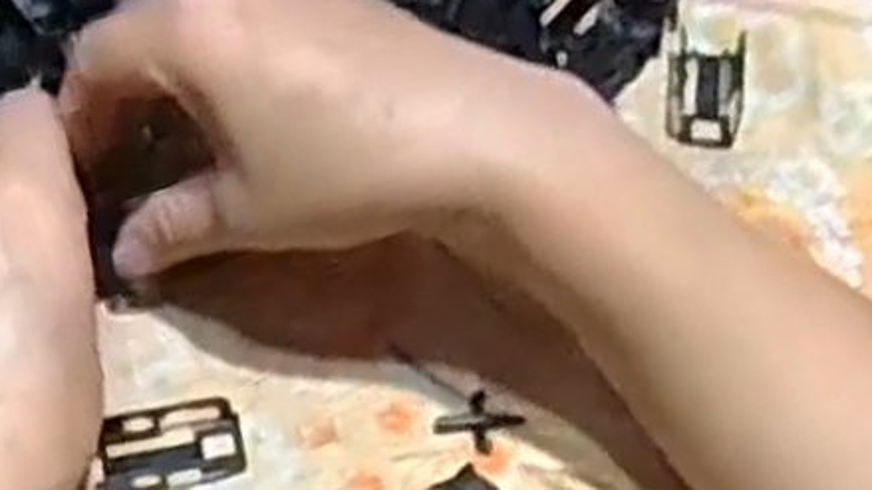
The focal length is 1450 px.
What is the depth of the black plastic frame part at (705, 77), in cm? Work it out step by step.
Edges: (708, 36), (701, 150)
Real span ≈ 3.6 cm
Span in pixels = √((708 − 701)² + (150 − 36)²) = 114 px
Depth = focal length × real span ÷ span in pixels = 1450 × 3.6 ÷ 114 = 45.8 cm
